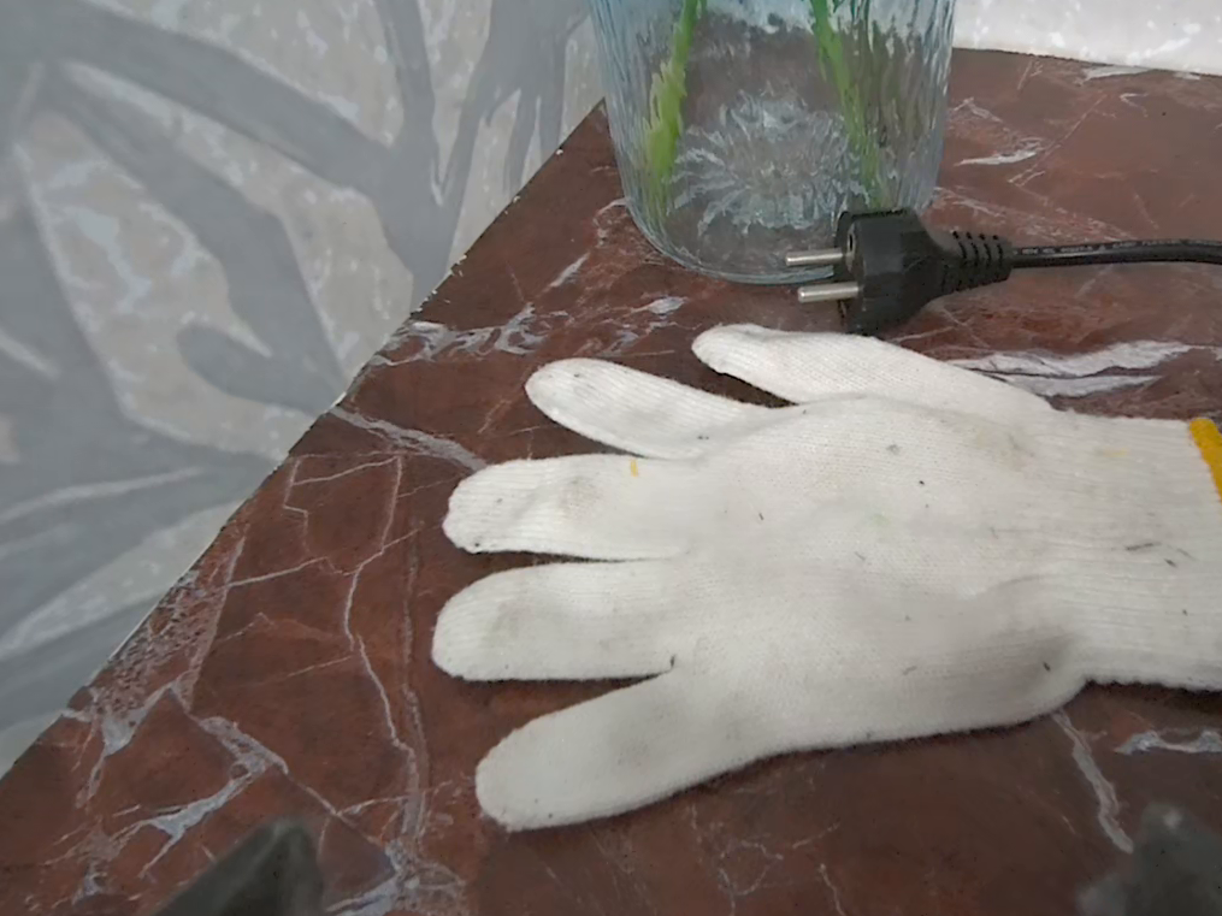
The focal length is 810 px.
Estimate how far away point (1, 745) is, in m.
0.240
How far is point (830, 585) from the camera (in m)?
0.203
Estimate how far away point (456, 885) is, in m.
0.174
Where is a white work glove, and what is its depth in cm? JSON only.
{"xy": [891, 557], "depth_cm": 20.6}
